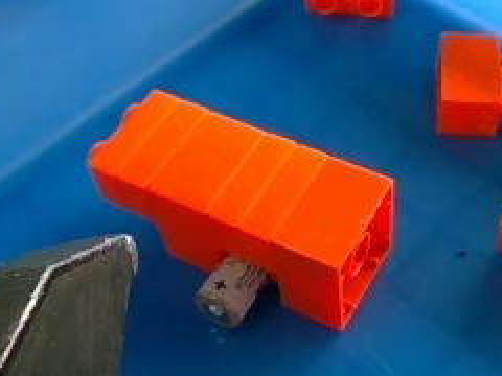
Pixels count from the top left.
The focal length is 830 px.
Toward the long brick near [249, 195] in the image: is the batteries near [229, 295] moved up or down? up
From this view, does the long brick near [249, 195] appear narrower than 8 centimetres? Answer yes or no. yes
